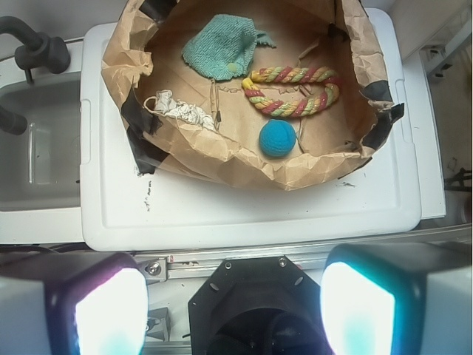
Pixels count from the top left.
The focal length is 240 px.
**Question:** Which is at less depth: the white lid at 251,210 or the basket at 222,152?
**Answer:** The basket

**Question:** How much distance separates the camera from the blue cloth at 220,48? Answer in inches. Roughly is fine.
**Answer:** 11 in

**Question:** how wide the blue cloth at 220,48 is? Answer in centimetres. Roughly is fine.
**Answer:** 8 cm

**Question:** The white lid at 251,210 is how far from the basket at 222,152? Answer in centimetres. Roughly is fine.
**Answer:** 12 cm

